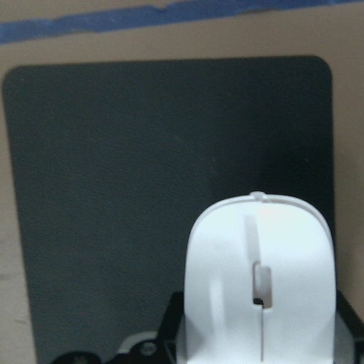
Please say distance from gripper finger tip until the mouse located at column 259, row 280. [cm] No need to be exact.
4 centimetres.
